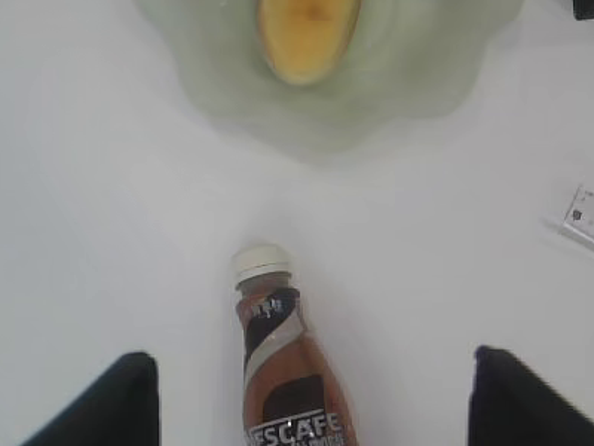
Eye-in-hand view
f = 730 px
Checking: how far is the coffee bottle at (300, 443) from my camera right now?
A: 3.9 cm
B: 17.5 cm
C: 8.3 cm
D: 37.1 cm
D
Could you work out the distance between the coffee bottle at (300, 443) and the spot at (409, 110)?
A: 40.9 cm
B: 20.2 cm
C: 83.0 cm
B
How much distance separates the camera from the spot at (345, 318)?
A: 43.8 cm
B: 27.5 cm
A
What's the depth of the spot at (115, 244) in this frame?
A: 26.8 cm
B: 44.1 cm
B
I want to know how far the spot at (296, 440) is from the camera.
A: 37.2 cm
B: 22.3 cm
A
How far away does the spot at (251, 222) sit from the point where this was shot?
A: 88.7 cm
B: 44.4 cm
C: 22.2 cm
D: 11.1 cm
B
